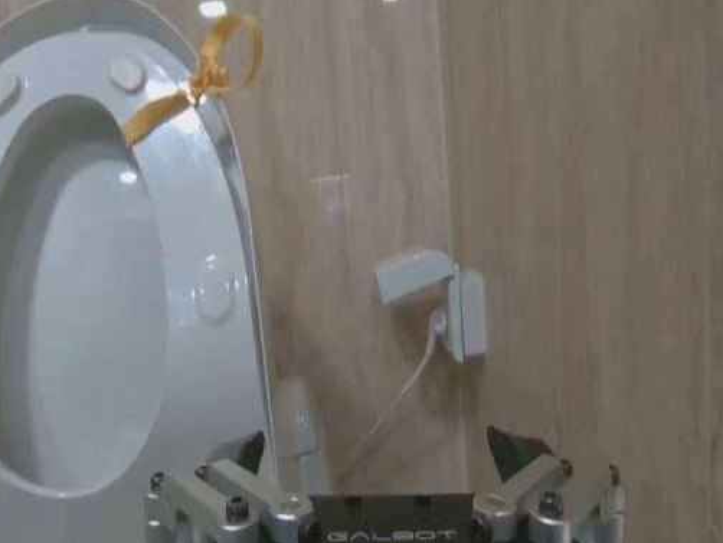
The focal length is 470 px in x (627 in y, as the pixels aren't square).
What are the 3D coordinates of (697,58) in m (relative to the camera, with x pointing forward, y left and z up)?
(0.291, -0.207, 0.098)

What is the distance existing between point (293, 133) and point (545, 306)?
1.471 feet

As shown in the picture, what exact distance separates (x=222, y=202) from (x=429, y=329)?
40.0cm

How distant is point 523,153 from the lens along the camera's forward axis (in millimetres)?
545

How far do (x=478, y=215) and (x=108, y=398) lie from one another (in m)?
0.517

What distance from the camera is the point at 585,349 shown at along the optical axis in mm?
434

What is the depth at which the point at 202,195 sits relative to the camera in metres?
0.457

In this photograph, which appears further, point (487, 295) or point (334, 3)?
point (334, 3)

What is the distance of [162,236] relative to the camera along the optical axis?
0.448 m

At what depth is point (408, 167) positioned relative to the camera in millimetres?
769

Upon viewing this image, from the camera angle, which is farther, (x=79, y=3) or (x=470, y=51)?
(x=470, y=51)

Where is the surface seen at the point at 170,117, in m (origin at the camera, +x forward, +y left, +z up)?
(0.477, 0.193, 0.116)

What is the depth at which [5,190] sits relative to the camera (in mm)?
475

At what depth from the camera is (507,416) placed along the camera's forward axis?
2.061ft

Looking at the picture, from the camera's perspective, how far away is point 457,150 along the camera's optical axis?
2.540 ft

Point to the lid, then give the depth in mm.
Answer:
(205,238), 444 mm

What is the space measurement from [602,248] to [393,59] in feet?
1.561

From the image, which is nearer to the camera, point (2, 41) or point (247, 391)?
point (247, 391)
